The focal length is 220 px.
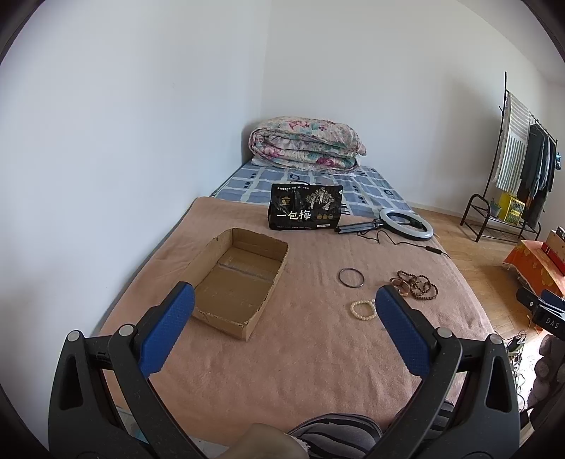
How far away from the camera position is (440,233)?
149.5 cm

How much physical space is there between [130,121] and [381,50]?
192.6cm

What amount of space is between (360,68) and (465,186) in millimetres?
1626

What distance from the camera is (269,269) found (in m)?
0.529

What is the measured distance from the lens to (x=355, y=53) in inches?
52.04

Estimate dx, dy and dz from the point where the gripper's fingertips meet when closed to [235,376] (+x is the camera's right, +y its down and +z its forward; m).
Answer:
(-0.079, 0.222, 0.159)

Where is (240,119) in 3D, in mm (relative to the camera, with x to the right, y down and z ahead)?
(-253, -617, 1180)

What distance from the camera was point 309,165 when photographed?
4.467 ft

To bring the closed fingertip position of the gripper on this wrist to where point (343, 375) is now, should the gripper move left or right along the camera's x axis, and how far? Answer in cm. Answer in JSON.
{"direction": "right", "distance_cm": 10.5}

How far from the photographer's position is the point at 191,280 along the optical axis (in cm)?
43.0

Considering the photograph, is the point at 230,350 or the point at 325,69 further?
the point at 325,69

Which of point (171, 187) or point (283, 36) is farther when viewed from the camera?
point (283, 36)

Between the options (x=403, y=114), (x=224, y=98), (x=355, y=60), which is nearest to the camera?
(x=224, y=98)

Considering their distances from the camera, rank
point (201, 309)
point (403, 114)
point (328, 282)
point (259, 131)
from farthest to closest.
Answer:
point (403, 114) > point (259, 131) > point (328, 282) > point (201, 309)

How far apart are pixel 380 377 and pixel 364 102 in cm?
185.2

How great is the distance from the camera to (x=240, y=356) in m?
0.327

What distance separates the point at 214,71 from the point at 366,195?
962mm

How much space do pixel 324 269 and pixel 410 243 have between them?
1.278ft

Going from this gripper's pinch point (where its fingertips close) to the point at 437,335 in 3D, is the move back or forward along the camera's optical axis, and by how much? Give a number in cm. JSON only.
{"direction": "back", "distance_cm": 6.7}

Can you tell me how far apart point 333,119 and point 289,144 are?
61.8 cm

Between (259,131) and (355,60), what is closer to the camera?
(259,131)

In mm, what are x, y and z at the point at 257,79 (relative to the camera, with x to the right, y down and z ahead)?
(-189, -1044, 1342)

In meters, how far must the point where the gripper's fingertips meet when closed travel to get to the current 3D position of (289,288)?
0.375

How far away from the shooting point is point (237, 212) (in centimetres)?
77.0

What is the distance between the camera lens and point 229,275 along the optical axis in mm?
492

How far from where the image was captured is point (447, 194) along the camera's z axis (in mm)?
1795

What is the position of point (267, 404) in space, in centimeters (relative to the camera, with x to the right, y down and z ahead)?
(-2.4, 28.3, 25.1)
